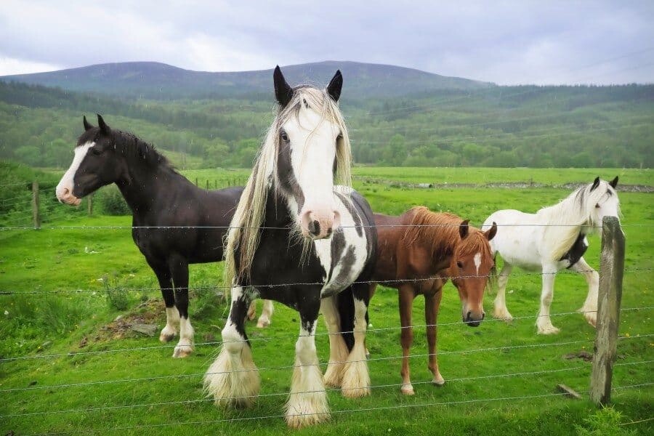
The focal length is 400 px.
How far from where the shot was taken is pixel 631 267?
1173 centimetres

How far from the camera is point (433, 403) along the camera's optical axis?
155 inches

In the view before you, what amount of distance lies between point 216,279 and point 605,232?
23.5 feet

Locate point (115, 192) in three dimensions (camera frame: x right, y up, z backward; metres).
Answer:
(-9.70, 1.15, -18.48)

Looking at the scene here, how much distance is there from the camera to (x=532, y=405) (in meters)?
4.14

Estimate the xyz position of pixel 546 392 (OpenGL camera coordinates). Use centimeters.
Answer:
(254, -202, -466)

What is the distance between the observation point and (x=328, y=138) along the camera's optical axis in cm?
267

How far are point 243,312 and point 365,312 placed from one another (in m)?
1.83

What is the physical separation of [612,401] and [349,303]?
8.65ft

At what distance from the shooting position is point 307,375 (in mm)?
3438

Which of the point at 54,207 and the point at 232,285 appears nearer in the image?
the point at 232,285

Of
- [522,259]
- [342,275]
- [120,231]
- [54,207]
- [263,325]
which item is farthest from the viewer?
[54,207]

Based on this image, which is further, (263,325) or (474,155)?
(474,155)

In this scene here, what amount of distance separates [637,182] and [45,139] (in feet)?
223

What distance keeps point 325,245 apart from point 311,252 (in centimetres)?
21

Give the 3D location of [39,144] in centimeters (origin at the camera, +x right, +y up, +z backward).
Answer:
(-3810, 968, -5334)

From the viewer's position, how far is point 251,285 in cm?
331

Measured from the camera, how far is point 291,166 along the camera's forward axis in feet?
8.82

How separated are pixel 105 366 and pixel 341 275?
123 inches

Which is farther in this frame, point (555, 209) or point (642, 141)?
point (642, 141)

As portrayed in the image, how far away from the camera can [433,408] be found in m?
3.94

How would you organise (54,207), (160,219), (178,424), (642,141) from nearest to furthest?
(178,424) < (160,219) < (54,207) < (642,141)

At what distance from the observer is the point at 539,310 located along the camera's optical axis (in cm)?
762
